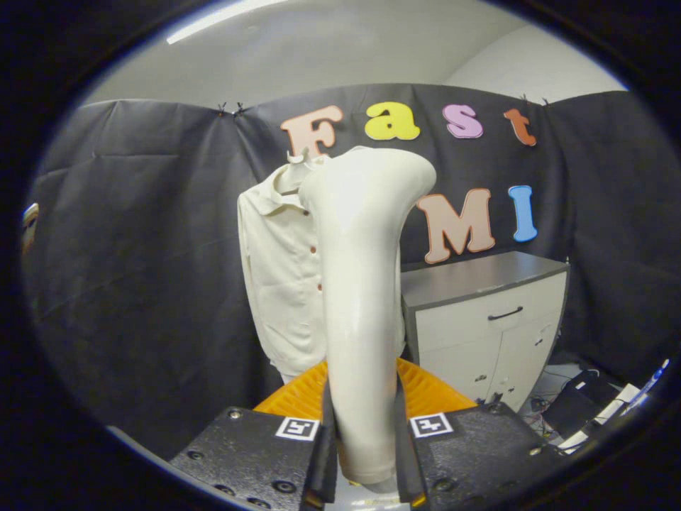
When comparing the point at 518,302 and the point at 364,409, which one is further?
the point at 518,302

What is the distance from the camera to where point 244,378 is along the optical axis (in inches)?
26.27

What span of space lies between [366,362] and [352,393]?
19mm

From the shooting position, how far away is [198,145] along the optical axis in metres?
0.685

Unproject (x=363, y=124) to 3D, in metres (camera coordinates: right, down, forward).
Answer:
(0.079, -0.641, 0.840)

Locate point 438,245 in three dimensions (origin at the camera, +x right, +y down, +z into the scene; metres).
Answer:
(0.400, -0.048, 0.898)

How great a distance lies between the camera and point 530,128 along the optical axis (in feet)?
2.460

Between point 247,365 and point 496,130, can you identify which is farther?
point 496,130

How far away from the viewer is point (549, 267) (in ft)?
1.603

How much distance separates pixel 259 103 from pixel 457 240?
1208 millimetres

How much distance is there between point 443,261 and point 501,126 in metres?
0.874

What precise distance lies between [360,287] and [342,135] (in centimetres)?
96.1

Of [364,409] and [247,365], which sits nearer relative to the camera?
[364,409]

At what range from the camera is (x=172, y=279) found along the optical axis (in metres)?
0.564

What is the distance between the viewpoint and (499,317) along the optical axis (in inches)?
18.98

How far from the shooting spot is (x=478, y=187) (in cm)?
84.2

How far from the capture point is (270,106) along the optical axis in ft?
2.824

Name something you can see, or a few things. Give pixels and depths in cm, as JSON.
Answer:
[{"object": "garment steamer", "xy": [362, 284], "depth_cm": 9.7}, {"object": "shirt", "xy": [280, 284], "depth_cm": 58.4}, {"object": "grey cabinet", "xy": [489, 312], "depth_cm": 49.1}]
